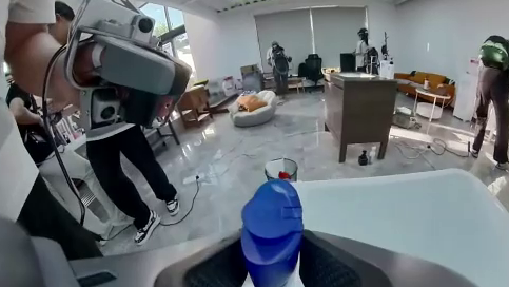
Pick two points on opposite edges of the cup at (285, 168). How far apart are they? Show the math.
Physical size: about 24.3 cm
Edges: (265, 167), (297, 170)
Size in pixels = sqrt((297 - 265)^2 + (170 - 167)^2) = 32 px
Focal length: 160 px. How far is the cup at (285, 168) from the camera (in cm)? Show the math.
Distance = focal length * physical size / size in pixels = 160 * 24.3 / 32 = 121.5 cm
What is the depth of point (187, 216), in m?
1.15
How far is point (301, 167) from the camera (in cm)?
153.0
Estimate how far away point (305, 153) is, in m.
1.73
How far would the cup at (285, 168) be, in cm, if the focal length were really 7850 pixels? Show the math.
Distance = focal length * physical size / size in pixels = 7850 * 24.3 / 32 = 5961.1 cm
